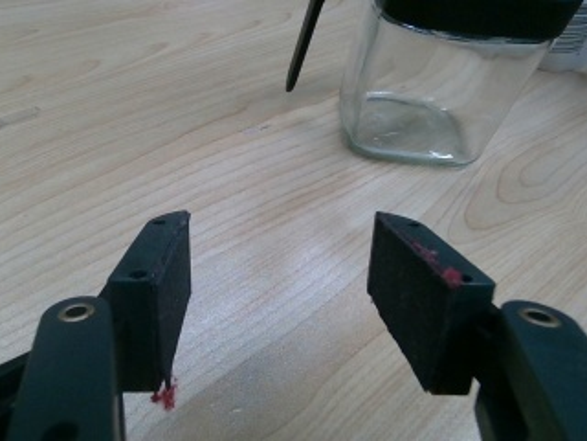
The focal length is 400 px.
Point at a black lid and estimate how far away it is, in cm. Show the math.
Pixel: (512, 19)
Opposite edges: (389, 20), (569, 20)
Size in the image = 569 - 389 = 180 px
Physical size ≈ 6.6 cm
Depth = focal length × physical size / size in the image = 400 × 6.6 / 180 = 14.7 cm
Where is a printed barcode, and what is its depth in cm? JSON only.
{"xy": [567, 46], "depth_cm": 27.4}
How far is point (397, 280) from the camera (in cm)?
8.8
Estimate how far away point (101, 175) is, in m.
0.18
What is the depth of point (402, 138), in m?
0.19
